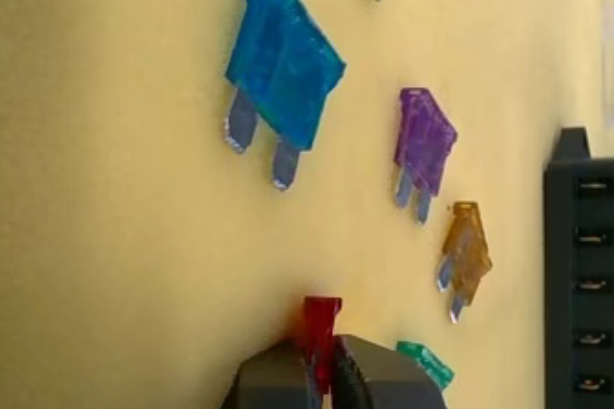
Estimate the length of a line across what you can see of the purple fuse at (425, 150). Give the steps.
Actual size ≈ 2.4 cm
Edges: (419, 221), (430, 94)
Size in pixels = √((430 - 419)² + (221 - 94)²) = 127 px
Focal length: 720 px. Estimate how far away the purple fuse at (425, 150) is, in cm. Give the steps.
Depth = focal length × actual size / size in pixels = 720 × 2.4 / 127 = 13.6 cm
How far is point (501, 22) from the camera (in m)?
0.191
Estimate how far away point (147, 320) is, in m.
0.079
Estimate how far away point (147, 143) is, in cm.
8.0
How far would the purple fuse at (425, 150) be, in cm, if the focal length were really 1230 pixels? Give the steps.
Depth = focal length × actual size / size in pixels = 1230 × 2.4 / 127 = 23.2 cm
